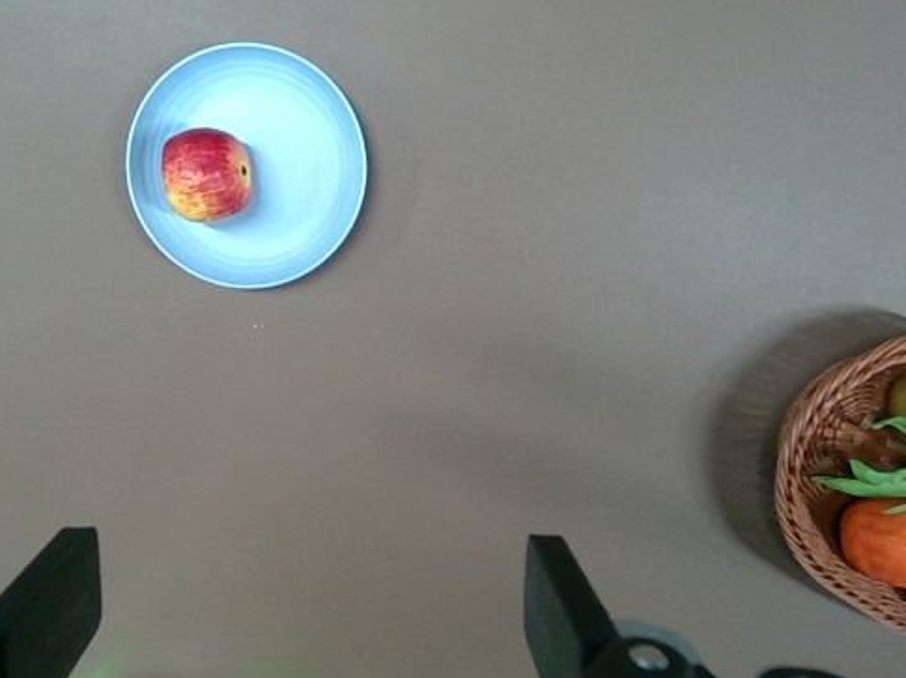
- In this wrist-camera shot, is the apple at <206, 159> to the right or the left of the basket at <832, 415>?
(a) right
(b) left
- (b)
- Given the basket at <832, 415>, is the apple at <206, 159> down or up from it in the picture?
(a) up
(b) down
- (a)
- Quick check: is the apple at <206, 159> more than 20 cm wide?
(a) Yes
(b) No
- (b)
